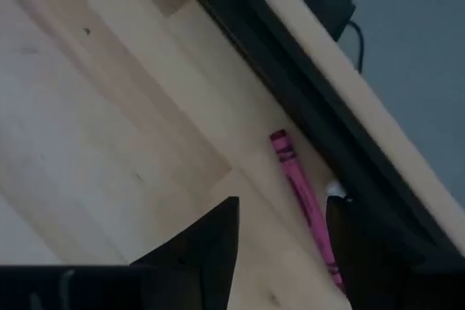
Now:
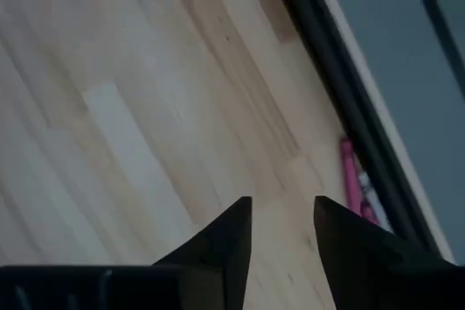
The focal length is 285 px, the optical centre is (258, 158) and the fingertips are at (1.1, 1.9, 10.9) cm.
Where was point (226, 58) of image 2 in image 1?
[92, 57]
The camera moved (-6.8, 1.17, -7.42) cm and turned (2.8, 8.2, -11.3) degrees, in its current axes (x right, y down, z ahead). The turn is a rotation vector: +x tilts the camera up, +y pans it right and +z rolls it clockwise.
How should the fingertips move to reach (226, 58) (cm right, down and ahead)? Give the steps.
In image 1: (92, 57)
Lens distortion: small
Corrected for the turn = (92, 57) rotated by (-2.8, -8.2, 11.3) degrees = (61, 27)
Parallax in x = 61 − 226 = -165 px
Pixels from centre = 61 − 258 = -197 px
Depth = (focal length × move right − pixels from centre × move ahead) / parallax = (285 × (-6.8) − (-197) × (-7.42)) / (-165) = (-1938 − 1461.74) / (-165) = -3399.74 / (-165) = 20.6 cm
Right of the camera = (x − centre x) × depth / focal length = (226 − 258) × 20.6 / 285 = -2.3 cm
Down from the camera = (y − centre y) × depth / focal length = (58 − 158) × 20.6 / 285 = -7.2 cm
From the fingertips = (right, down, depth) − fingertips = (-2.3, -7.2, 20.6) − (1.1, 1.9, 10.9) = (-3.4, -9.1, 9.7) cm
Is that point where the fingertips would close? no
